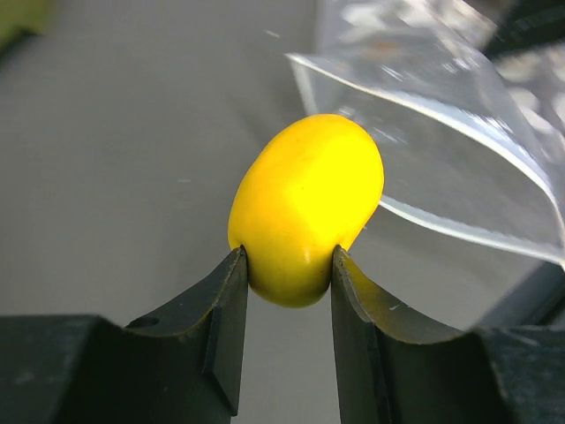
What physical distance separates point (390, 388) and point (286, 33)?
1.023 feet

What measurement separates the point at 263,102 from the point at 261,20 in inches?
3.20

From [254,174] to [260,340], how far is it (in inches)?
5.69

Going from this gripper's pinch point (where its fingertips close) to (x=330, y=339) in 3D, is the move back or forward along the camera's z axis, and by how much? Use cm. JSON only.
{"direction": "forward", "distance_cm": 10.5}

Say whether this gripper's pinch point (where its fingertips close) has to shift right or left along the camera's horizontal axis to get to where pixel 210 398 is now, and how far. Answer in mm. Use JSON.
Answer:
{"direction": "left", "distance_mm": 18}

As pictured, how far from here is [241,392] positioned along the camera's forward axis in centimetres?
23.6

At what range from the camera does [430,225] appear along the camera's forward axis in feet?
0.90

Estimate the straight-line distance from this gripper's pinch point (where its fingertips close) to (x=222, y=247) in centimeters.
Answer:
11.8

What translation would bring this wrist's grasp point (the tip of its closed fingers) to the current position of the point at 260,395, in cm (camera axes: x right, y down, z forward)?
(-1.9, 10.8, 8.8)

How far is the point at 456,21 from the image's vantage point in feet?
1.09

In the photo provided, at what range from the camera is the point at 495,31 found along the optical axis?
28.9 cm

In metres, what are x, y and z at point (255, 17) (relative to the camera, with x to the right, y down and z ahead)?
(-0.028, -0.174, 0.304)

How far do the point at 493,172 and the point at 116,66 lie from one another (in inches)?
13.19

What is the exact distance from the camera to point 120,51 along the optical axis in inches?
10.93

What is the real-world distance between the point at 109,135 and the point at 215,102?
8.6cm

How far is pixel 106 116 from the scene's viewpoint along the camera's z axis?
0.26 meters

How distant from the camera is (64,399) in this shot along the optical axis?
0.03 meters

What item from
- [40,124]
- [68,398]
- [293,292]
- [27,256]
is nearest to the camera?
[68,398]

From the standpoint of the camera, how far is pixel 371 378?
0.07 m

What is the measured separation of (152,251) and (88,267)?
0.143 ft

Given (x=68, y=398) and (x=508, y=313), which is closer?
(x=68, y=398)

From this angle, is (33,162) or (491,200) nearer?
(33,162)

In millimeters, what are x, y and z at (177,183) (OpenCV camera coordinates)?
(-83, -22, 261)

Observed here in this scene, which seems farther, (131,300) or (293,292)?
(131,300)

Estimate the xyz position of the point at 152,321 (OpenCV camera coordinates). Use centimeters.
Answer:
(-2.8, 2.3, 7.2)

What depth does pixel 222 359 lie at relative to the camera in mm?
86

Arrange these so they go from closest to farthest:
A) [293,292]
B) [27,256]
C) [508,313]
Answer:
[293,292] → [27,256] → [508,313]
